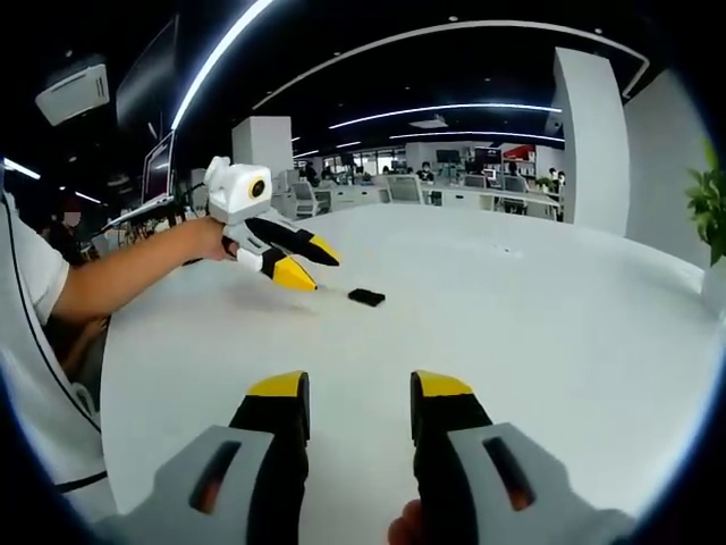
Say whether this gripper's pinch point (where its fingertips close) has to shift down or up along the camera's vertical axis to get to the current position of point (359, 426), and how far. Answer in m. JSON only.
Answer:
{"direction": "down", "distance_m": 0.040}

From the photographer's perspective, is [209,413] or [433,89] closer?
[209,413]

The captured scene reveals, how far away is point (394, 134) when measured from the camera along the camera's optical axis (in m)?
4.801

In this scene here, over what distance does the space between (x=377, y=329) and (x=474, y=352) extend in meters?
0.094

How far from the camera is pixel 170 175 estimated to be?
1.888 ft

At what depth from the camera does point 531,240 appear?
1.663 feet

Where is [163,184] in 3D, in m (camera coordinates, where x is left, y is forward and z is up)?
(0.681, 0.576, 0.304)

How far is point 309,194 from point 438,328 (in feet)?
11.440

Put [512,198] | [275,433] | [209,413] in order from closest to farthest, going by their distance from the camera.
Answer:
[275,433] < [209,413] < [512,198]

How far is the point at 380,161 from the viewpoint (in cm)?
512.8

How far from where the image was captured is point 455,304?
257mm

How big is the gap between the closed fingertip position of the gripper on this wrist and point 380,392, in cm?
3.9

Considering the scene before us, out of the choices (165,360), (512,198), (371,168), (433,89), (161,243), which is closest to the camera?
(165,360)

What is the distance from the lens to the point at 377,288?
31.0 cm

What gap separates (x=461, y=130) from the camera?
428.5 cm

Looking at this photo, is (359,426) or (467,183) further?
(467,183)

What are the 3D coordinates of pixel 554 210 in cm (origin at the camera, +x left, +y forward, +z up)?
(-216.1, 199.0, 69.7)

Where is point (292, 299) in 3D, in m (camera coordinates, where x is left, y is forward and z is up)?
(0.088, 0.295, -0.034)

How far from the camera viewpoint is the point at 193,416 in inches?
4.75

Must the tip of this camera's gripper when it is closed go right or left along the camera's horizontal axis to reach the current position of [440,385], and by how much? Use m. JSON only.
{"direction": "right", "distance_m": 0.023}

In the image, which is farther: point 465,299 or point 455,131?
point 455,131

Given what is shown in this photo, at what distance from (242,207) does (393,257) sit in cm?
26.6

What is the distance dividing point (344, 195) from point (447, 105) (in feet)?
9.771

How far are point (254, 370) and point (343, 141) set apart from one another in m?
5.934

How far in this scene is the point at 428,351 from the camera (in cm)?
19.0

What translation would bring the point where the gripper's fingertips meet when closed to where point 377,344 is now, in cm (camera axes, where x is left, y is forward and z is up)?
(-0.2, 7.8, -0.8)

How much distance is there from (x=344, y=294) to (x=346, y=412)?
0.569ft
